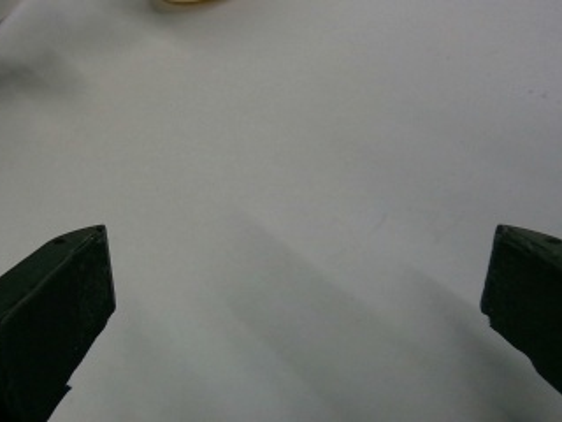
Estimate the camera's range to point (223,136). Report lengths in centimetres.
17 cm.

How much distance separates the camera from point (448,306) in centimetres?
12 cm.

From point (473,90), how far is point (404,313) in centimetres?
10 cm.

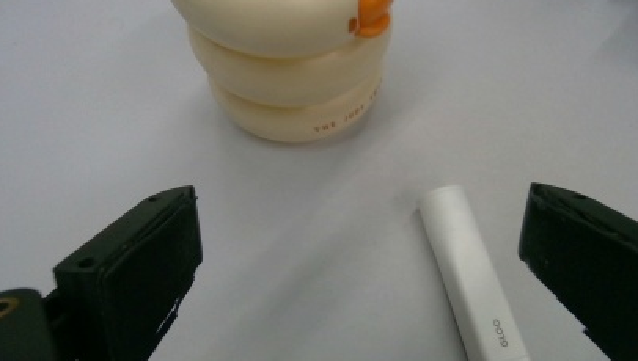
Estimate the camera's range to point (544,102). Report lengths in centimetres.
21 cm.

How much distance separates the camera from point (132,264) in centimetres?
6 cm.

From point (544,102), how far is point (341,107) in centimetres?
14 cm.

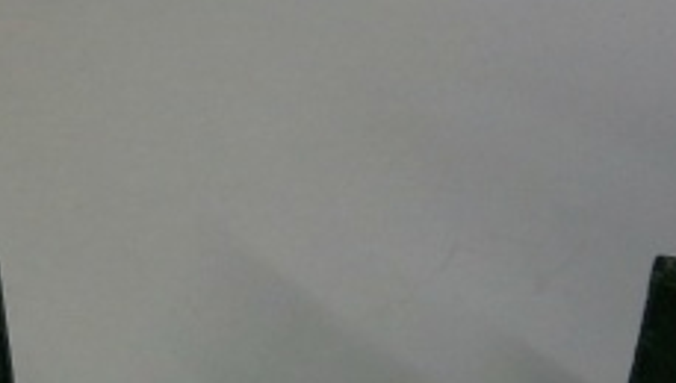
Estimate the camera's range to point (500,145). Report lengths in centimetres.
16 cm.

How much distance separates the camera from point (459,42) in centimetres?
18 cm.

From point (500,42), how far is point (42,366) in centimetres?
14 cm.

